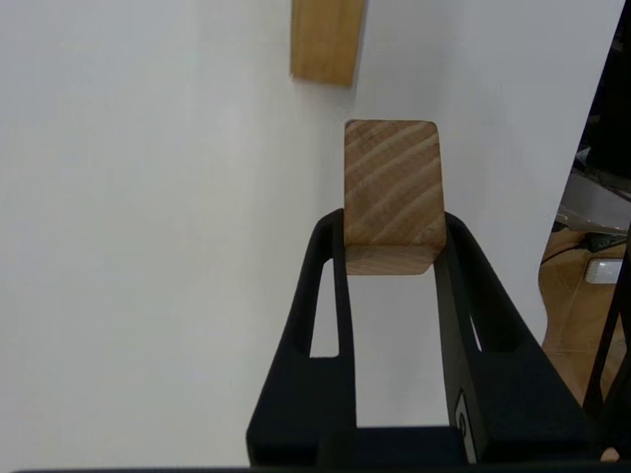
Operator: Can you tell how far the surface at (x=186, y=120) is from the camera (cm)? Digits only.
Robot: 26.0
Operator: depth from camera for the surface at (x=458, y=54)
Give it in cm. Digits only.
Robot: 24.4
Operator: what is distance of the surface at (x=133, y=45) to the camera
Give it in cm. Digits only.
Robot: 24.4
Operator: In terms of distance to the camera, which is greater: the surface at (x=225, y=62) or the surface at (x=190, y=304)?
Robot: surface at (x=190, y=304)
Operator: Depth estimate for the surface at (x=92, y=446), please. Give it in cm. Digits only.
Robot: 36.5
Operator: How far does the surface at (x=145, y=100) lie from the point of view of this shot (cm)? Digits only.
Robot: 25.5
